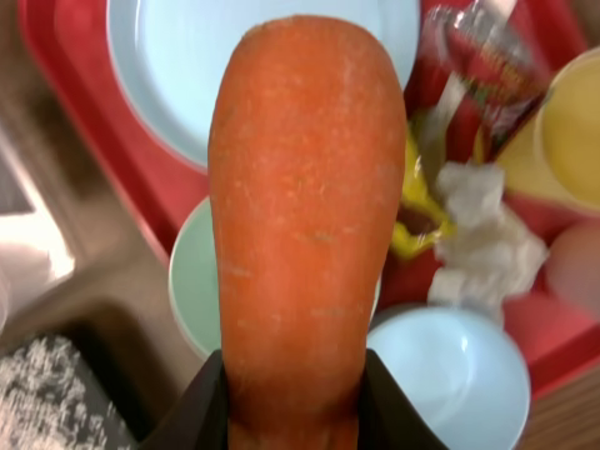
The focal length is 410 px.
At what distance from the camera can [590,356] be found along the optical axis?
275 millimetres

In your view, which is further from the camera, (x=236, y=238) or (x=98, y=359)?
(x=98, y=359)

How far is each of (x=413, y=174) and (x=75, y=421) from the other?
0.280 metres

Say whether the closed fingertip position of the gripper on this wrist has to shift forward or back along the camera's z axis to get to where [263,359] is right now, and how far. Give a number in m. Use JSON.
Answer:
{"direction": "back", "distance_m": 0.028}

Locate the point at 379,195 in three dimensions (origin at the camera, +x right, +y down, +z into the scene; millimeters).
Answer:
(13, -5, 66)

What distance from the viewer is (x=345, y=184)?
0.062 metres

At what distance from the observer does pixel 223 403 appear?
81mm

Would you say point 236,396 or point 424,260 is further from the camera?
point 424,260

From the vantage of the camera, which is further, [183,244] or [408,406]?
[183,244]

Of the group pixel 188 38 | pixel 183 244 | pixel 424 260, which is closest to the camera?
pixel 183 244

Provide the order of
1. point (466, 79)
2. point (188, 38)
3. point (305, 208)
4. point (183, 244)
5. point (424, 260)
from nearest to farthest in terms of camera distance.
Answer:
point (305, 208)
point (466, 79)
point (183, 244)
point (188, 38)
point (424, 260)

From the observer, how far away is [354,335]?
0.229 feet

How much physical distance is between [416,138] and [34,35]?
241 mm

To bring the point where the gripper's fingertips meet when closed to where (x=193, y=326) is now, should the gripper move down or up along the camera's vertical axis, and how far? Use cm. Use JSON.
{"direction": "down", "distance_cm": 2.4}

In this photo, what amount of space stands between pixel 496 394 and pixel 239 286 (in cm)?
25.3

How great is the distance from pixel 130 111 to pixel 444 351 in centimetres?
26.4

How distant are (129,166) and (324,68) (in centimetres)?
22.9

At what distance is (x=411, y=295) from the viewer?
279 millimetres

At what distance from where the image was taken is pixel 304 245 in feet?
0.207

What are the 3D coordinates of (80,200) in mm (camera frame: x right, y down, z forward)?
(-145, -16, 266)

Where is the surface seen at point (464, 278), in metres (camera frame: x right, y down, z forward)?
(0.092, 0.030, 0.228)

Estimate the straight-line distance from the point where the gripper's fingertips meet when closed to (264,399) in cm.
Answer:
2.6

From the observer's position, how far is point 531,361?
0.948ft

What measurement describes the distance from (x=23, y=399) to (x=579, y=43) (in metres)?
0.436

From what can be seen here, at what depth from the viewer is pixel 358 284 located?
68 millimetres

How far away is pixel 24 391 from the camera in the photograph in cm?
27.5

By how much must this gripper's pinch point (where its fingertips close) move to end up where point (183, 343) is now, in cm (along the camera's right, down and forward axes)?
(-8.0, 4.8, 18.5)
